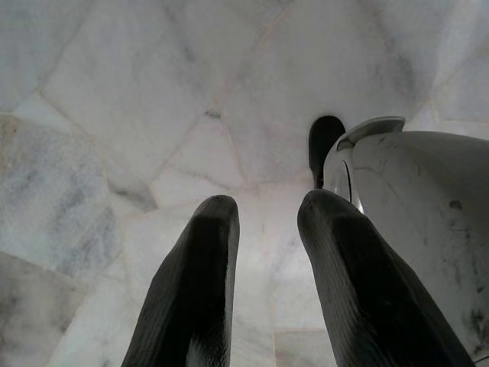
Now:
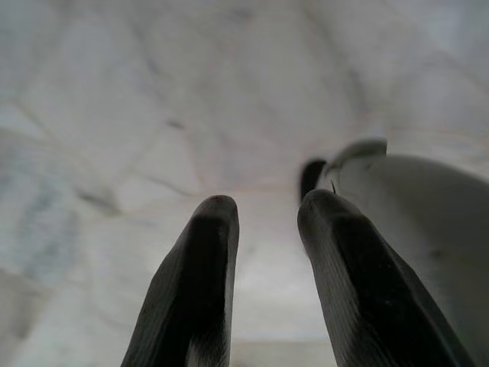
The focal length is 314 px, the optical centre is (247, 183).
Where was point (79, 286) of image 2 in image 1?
[117, 281]
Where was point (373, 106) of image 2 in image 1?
[425, 93]
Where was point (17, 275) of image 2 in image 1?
[53, 271]
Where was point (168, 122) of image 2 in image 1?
[206, 113]
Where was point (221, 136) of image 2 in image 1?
[264, 127]
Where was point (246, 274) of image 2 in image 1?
[291, 267]
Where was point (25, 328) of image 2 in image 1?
[64, 322]
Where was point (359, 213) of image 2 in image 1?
on the gripper
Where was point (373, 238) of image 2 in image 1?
on the gripper
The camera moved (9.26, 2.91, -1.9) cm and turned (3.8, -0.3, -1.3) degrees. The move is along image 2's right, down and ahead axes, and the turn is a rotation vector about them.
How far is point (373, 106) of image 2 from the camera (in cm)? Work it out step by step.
Match in image 1: (425, 93)
Lens distortion: small
Corrected for the turn = (425, 93) rotated by (-3.8, 0.3, 1.3) degrees = (426, 119)
Disparity in x = 426 - 373 = 53 px
Pixels from centre = 426 - 247 = 179 px
Depth = (focal length * move right - pixels from centre * move ahead) / disparity = (314 * 9.26 - 179 * (-1.9)) / 53 = (2907.64 - (-340.1)) / 53 = 3247.74 / 53 = 61.3 cm
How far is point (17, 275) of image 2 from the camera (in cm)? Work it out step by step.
Match in image 1: (53, 271)
Lens distortion: small
Corrected for the turn = (53, 271) rotated by (-3.8, 0.3, 1.3) degrees = (49, 289)
Disparity in x = 49 - 17 = 32 px
Pixels from centre = 49 - 247 = -198 px
Depth = (focal length * move right - pixels from centre * move ahead) / disparity = (314 * 9.26 - (-198) * (-1.9)) / 32 = (2907.64 - 376.2) / 32 = 2531.44 / 32 = 79.1 cm
